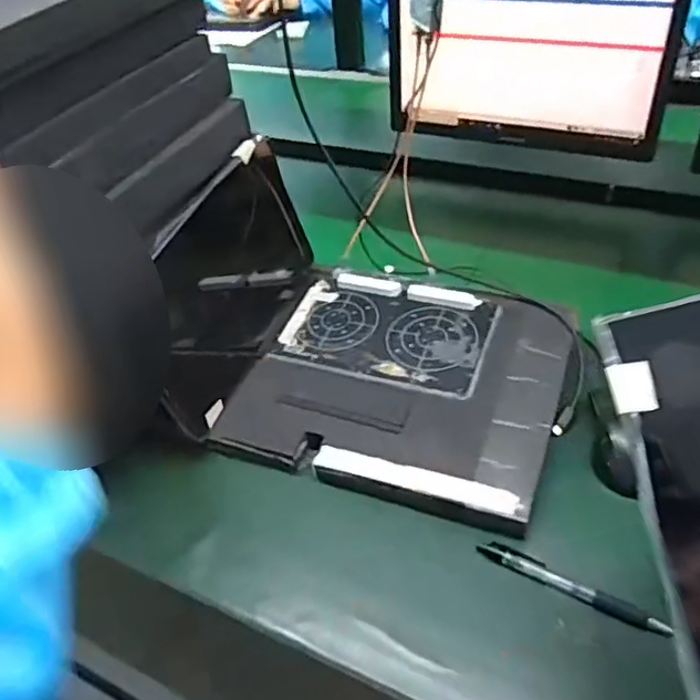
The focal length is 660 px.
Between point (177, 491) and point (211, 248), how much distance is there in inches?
13.58

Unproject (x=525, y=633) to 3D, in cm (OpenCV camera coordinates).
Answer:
(12.6, 20.3, 48.4)

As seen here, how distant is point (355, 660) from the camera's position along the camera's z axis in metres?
0.487

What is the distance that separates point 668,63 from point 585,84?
104 millimetres

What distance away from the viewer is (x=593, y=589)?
19.43 inches

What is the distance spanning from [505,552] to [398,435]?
0.129 meters

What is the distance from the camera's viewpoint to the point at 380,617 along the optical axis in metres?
0.505

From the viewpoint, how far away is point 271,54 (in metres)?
1.576

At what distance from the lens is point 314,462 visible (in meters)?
0.581

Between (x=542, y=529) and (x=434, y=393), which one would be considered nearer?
(x=542, y=529)

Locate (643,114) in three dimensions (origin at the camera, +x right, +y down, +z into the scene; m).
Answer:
(0.364, -0.293, 0.814)

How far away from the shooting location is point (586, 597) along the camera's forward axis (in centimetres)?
49.3

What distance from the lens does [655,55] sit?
765mm

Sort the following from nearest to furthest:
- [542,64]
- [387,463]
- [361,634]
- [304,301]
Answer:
[361,634]
[387,463]
[304,301]
[542,64]

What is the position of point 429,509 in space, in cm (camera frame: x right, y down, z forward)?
(6.6, 13.1, 55.4)

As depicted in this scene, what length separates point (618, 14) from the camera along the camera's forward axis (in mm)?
769

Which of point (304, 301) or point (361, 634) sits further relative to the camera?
point (304, 301)

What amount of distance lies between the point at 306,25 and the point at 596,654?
1496 millimetres

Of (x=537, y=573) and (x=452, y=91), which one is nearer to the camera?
(x=537, y=573)

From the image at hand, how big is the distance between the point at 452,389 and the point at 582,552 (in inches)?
6.90

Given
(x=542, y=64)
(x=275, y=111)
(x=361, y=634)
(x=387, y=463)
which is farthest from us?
(x=275, y=111)

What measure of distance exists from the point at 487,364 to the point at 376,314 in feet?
0.439

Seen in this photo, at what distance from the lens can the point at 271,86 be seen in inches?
52.38
